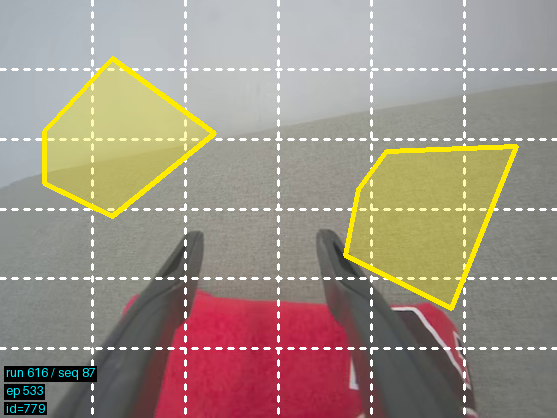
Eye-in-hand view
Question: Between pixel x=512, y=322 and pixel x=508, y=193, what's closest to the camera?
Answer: Pixel x=512, y=322

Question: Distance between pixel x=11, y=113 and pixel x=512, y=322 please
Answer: Roughly 0.835 m

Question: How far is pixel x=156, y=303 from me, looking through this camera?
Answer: Roughly 0.074 m

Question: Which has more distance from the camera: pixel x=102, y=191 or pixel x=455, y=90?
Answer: Pixel x=455, y=90

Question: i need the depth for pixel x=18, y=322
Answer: Roughly 0.244 m

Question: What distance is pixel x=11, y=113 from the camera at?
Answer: Roughly 0.558 m

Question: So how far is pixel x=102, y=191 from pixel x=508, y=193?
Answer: Roughly 0.437 m

